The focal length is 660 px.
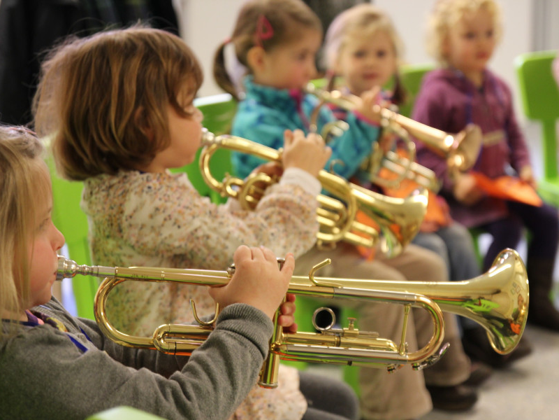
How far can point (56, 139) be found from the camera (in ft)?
3.34

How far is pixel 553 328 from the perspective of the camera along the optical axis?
6.75 feet

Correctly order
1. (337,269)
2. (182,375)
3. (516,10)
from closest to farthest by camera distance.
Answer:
1. (182,375)
2. (337,269)
3. (516,10)

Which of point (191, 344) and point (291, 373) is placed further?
point (291, 373)

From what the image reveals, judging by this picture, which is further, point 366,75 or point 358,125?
point 366,75

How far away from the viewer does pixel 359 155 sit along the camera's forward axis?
1.58m

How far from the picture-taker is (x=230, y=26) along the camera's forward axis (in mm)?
3587

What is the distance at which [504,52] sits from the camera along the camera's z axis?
162 inches

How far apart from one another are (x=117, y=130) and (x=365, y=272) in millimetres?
677

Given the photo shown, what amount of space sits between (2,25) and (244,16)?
653 mm

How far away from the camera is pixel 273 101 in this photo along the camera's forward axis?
158cm

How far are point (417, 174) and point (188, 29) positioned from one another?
7.23 ft

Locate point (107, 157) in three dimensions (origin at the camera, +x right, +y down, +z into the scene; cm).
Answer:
(-26, -8, 101)

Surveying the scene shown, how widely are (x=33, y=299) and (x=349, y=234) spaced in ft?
2.61

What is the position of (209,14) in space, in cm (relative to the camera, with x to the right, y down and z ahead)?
(-37, -104, 355)

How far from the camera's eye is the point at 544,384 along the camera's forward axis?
174 cm

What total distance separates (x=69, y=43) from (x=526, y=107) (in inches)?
70.9

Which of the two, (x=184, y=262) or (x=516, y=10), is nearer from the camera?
(x=184, y=262)

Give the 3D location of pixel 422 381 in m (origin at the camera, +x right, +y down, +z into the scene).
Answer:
(0.30, 0.36, 1.39)

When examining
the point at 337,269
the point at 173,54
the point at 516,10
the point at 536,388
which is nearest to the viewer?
the point at 173,54

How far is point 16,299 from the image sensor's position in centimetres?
66

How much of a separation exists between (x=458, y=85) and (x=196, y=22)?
1.88 m

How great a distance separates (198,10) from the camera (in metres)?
3.53
